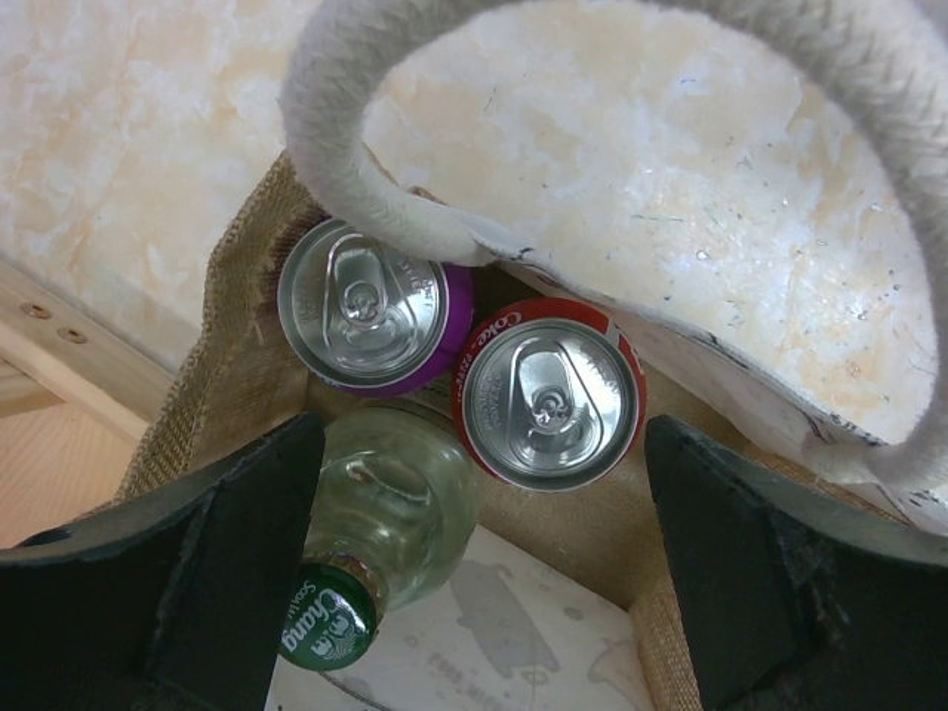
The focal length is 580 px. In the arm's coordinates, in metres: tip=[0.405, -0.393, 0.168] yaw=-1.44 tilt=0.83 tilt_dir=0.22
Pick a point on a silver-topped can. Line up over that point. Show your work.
Silver-topped can: pixel (548, 396)
Where the gripper would land: (495, 414)
Gap right in the image ≈ 0.016 m
Gap up in the image ≈ 0.005 m
Image right, in the arm's axes = (cos(yaw), sin(yaw)) = (cos(-1.44), sin(-1.44)) = (0.130, -0.991)
Image up, in the arm's axes = (-sin(yaw), cos(yaw)) = (0.991, 0.130)
Move = gap right * image right + gap up * image up = 0.016 * (0.130, -0.991) + 0.005 * (0.991, 0.130) = (0.007, -0.015) m
New position = tip + move = (0.405, -0.393) + (0.007, -0.015) = (0.412, -0.408) m
Length of the move = sqrt(0.007^2 + (-0.015)^2) = 0.017 m
Lined up already (within 0.02 m)? 0.017 < 0.02, so yes
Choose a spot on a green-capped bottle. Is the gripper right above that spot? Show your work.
Green-capped bottle: pixel (396, 492)
Where the gripper would land: (495, 414)
Gap right in the image ≈ -0.027 m
Gap up in the image ≈ -0.021 m
Image right, in the arm's axes = (cos(yaw), sin(yaw)) = (cos(-1.44), sin(-1.44)) = (0.130, -0.991)
Image up, in the arm's axes = (-sin(yaw), cos(yaw)) = (0.991, 0.130)
Move = gap right * image right + gap up * image up = -0.027 * (0.130, -0.991) + (-0.021) * (0.991, 0.130) = (-0.024, 0.024) m
New position = tip + move = (0.405, -0.393) + (-0.024, 0.024) = (0.381, -0.369) m
Length of the move = sqrt((-0.024)^2 + 0.024^2) = 0.034 m
Lined up (within 0.02 m)? 0.034 >= 0.02, so no
